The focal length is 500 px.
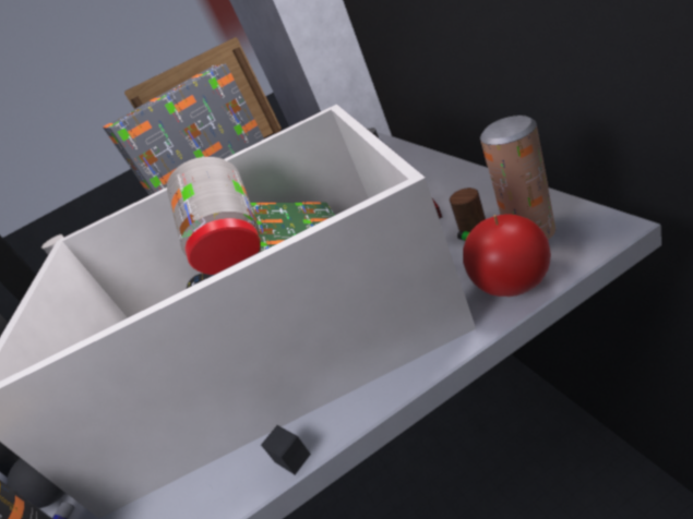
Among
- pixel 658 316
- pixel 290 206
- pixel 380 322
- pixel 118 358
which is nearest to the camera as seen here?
pixel 118 358

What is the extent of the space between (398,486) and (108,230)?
0.829 metres

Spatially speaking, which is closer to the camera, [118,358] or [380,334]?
[118,358]

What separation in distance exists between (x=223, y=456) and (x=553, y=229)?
409mm

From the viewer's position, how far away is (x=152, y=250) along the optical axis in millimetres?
661

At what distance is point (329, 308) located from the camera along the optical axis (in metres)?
0.421

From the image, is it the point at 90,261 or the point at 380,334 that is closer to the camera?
the point at 380,334

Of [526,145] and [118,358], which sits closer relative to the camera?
[118,358]

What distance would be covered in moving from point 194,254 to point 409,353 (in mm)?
236

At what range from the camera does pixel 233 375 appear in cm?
42.9

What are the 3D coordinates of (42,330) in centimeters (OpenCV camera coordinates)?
(-30.9, 7.3, 50.3)

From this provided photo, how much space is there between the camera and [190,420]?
0.440 m

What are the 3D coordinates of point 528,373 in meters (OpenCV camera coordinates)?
(0.443, 0.277, 1.203)

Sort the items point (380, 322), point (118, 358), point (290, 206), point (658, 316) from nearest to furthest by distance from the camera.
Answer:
1. point (118, 358)
2. point (380, 322)
3. point (290, 206)
4. point (658, 316)

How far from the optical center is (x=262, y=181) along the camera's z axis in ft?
2.151

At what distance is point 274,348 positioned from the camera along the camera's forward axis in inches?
16.80

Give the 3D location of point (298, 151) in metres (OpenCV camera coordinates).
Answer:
(-0.063, -0.142, 0.649)

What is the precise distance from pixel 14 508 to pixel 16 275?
247.1cm

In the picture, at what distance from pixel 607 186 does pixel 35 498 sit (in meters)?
0.741

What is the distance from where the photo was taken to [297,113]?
8.052 ft

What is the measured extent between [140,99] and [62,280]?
1.279 meters

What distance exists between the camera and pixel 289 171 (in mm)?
659

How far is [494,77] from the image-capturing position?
0.727 m
